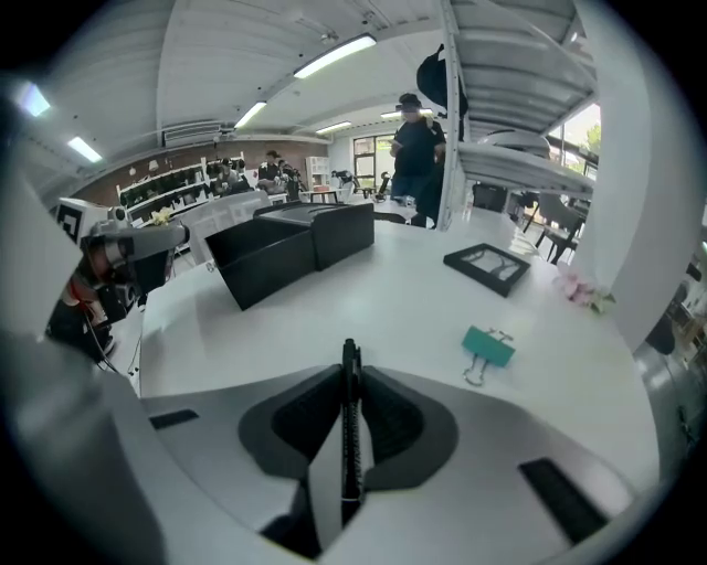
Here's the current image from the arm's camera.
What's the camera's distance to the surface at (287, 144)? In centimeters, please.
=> 388.0 cm
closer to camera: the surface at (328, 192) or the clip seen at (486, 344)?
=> the clip seen at (486, 344)
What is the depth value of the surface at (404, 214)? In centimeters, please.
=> 117.3 cm
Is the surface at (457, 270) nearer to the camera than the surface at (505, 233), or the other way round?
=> the surface at (457, 270)
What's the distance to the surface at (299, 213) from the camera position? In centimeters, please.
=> 29.7 cm
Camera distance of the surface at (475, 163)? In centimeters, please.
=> 57.4 cm
